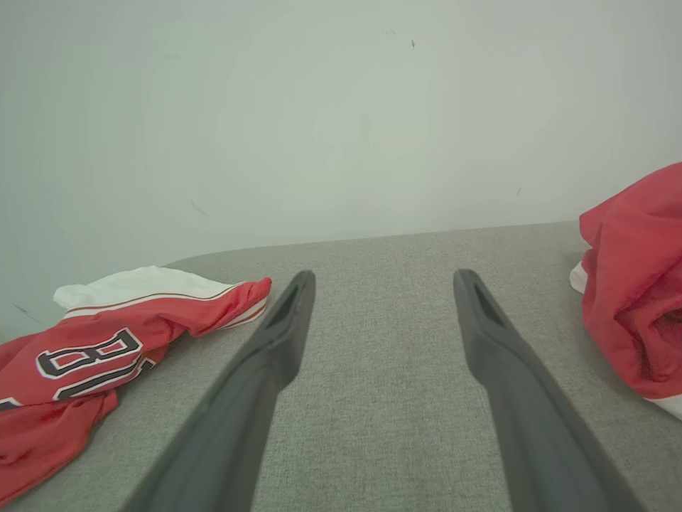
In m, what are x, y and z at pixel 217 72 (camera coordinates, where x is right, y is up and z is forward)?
(-0.194, 0.289, 0.572)

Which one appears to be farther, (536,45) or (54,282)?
(54,282)

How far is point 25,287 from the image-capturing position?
764 mm

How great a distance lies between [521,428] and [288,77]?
0.605 m

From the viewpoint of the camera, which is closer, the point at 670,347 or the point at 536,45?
the point at 670,347

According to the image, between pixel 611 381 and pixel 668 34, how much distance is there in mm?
617

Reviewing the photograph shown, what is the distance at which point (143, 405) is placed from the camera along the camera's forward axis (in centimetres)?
26.7

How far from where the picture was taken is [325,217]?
25.67 inches

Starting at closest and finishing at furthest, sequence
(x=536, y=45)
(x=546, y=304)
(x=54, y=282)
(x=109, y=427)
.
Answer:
(x=109, y=427) → (x=546, y=304) → (x=536, y=45) → (x=54, y=282)

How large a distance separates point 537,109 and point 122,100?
68.4 centimetres

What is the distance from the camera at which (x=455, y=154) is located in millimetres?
589

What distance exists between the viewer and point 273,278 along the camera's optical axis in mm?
409

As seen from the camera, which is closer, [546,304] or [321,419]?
[321,419]

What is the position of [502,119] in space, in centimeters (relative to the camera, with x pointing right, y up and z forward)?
(27.1, 23.0, 55.9)

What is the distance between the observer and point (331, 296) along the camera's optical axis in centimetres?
34.9

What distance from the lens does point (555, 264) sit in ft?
1.115

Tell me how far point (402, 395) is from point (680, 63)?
71.1 cm

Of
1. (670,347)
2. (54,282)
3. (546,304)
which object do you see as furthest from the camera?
(54,282)

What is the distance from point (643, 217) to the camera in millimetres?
229

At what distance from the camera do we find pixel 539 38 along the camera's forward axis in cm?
50.7

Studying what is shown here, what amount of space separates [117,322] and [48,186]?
0.555 meters

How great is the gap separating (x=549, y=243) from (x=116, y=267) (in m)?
0.774

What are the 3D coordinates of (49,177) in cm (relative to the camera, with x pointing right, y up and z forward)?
(-52.3, 14.1, 66.3)
